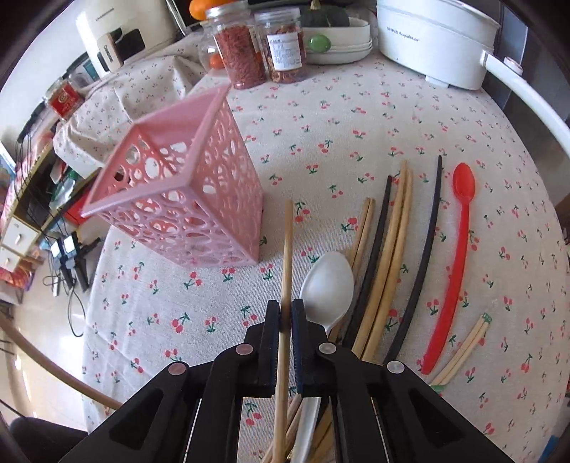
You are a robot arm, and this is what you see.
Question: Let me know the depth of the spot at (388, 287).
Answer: I'd estimate 132 mm.

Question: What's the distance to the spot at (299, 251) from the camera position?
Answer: Approximately 156 mm.

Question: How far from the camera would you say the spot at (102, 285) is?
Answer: Approximately 177 mm.

